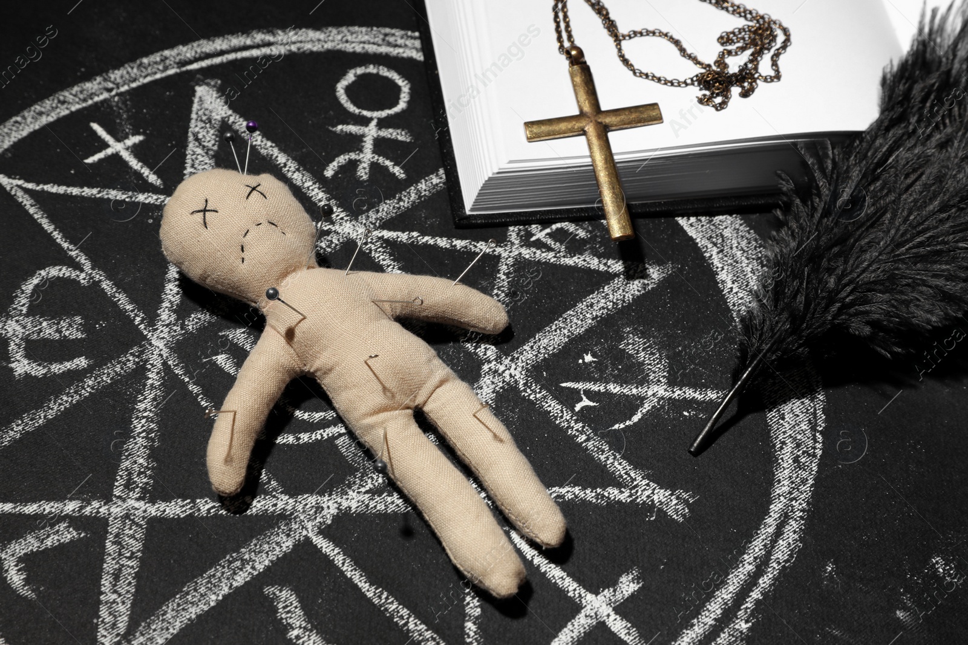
<question>Jaw opening for the voodoo doll seen at 358,366? Answer in a sentence.</question>
<answer>From the image, the width of the voodoo doll seen at 358,366 is estimated at 8.7 cm.</answer>
<question>is the cross pendant thinner than 2 cm across
Answer yes or no.</question>
<answer>no</answer>
<question>Which one is more in the foreground, the voodoo doll seen at 358,366 or the cross pendant? Answer in a sentence.</question>
<answer>In the comparison between the voodoo doll seen at 358,366 and the cross pendant, the closer to the camera is the voodoo doll.</answer>
<question>How far is the voodoo doll seen at 358,366 located from the cross pendant seen at 596,138? Answer in a sentence.</question>
<answer>A string stretched from the voodoo doll seen at 358,366 to the cross pendant seen at 596,138 would measure 10.8 cm.</answer>
<question>The voodoo doll seen at 358,366 length? Answer in a sentence.</question>
<answer>The estimated length of the voodoo doll seen at 358,366 is 14.4 cm.</answer>
<question>From end to end, how long is the cross pendant? Answer in a sentence.</question>
<answer>The span of the cross pendant along its longest direction is 6.4 cm.</answer>
